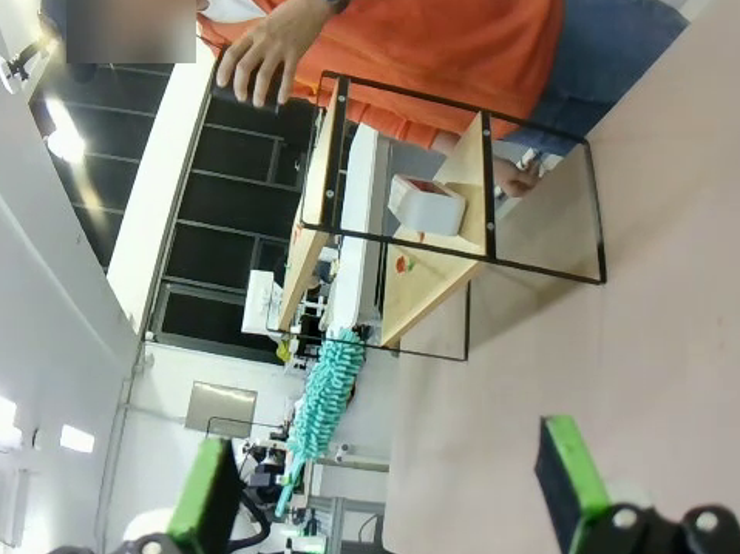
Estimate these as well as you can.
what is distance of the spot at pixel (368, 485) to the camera approx. 119.1 inches
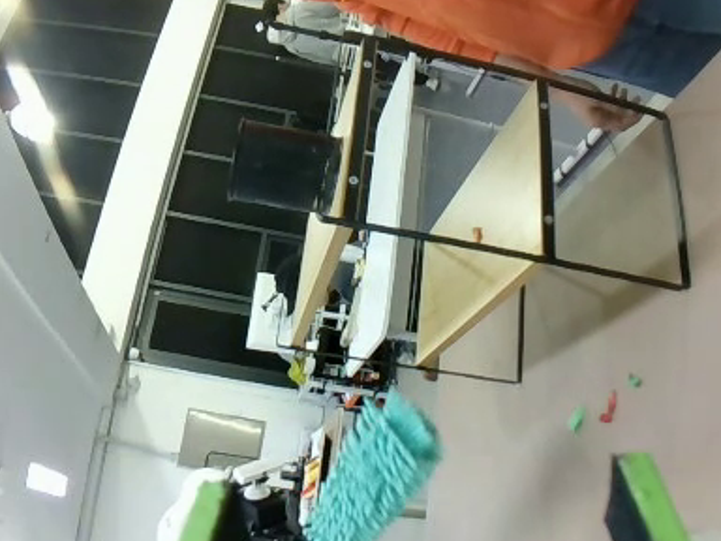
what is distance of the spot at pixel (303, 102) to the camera approx. 197.2 inches
